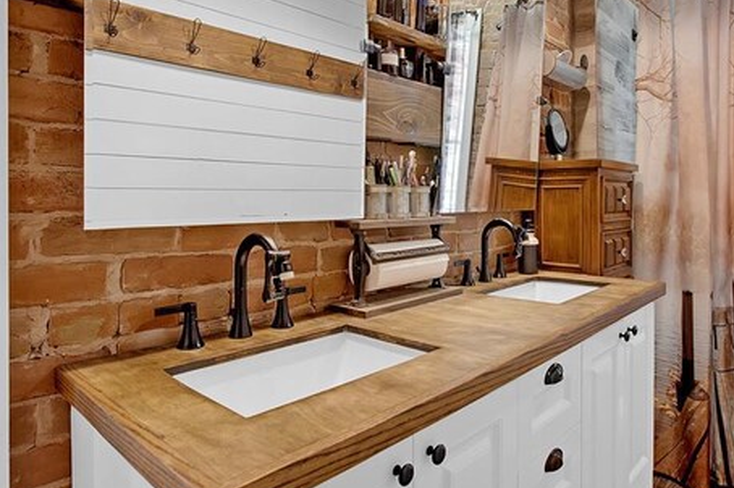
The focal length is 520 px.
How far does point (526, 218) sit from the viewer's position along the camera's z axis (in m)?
2.10

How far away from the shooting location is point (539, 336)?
3.72 feet

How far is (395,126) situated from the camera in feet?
5.15

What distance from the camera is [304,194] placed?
51.9 inches

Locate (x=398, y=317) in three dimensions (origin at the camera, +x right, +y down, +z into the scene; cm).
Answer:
(9, 19, 136)

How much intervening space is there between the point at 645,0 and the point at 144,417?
261 cm

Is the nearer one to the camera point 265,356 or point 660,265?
point 265,356

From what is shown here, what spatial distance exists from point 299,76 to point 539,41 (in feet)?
4.61

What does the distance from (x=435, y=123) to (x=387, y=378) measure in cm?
106

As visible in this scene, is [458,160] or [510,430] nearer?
[510,430]

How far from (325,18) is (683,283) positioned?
192 cm

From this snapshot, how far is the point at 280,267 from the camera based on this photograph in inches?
43.0

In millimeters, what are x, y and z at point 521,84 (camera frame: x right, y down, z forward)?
(667, -688, 2125)

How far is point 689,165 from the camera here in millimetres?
2131

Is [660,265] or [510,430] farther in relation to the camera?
[660,265]

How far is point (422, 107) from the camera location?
1.67m

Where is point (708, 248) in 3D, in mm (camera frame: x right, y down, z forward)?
(1496, 19, 2115)

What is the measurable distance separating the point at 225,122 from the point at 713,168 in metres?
2.05

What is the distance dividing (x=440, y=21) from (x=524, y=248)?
3.09 ft

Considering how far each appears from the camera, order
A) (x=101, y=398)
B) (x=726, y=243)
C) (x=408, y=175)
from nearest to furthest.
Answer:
(x=101, y=398) → (x=408, y=175) → (x=726, y=243)

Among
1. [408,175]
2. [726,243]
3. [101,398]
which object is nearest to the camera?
[101,398]

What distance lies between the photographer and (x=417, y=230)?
66.9 inches

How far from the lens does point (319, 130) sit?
1336 millimetres
